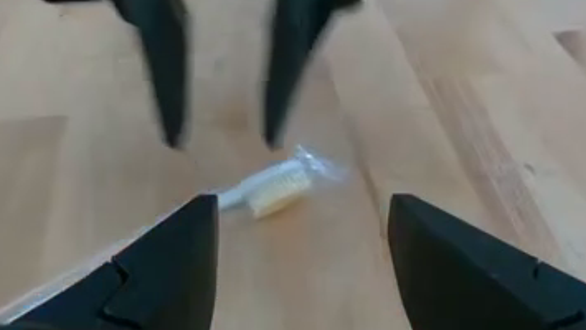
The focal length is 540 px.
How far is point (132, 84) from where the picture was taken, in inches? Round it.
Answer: 11 inches.
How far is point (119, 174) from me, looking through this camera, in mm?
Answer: 242 millimeters.
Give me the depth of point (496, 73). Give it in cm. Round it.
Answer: 30 centimeters.
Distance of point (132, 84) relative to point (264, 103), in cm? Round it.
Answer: 13 centimeters.
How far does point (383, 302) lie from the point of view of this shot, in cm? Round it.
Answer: 21 centimeters.
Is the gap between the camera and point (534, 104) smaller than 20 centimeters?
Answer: No.
